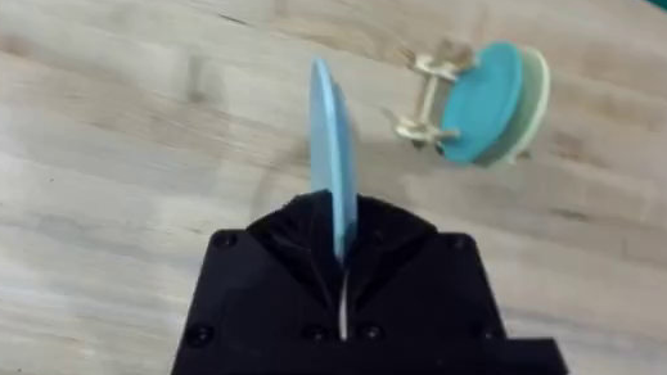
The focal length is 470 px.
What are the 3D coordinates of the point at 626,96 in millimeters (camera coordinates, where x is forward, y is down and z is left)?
(500, -98, -316)

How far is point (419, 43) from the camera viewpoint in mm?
475

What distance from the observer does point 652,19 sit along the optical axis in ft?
1.637

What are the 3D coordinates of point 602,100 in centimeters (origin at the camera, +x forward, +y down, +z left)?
(49.7, -9.3, -28.7)

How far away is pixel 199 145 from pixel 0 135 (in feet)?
0.599

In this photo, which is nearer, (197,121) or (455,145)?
(455,145)

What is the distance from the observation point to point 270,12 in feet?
1.506

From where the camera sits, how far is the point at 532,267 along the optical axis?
499mm

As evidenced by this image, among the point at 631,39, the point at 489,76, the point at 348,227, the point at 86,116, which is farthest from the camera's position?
the point at 631,39

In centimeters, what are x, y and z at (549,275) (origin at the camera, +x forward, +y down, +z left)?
(50.1, 9.4, -22.9)

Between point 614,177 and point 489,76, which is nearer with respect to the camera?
point 489,76

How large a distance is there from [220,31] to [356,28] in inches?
5.30

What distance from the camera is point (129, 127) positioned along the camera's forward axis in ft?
1.482

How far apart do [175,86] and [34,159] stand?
0.148 m

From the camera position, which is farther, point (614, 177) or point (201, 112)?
point (614, 177)

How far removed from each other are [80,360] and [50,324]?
44 millimetres

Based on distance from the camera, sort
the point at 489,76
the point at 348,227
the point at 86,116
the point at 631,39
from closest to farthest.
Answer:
the point at 348,227, the point at 489,76, the point at 86,116, the point at 631,39

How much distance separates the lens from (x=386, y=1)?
1.540 feet

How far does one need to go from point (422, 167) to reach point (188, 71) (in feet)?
0.825

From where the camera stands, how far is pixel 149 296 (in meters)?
0.462

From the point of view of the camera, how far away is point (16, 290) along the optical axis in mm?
450

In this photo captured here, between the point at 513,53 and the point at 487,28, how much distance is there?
113 mm

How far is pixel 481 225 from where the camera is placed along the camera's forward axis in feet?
1.611
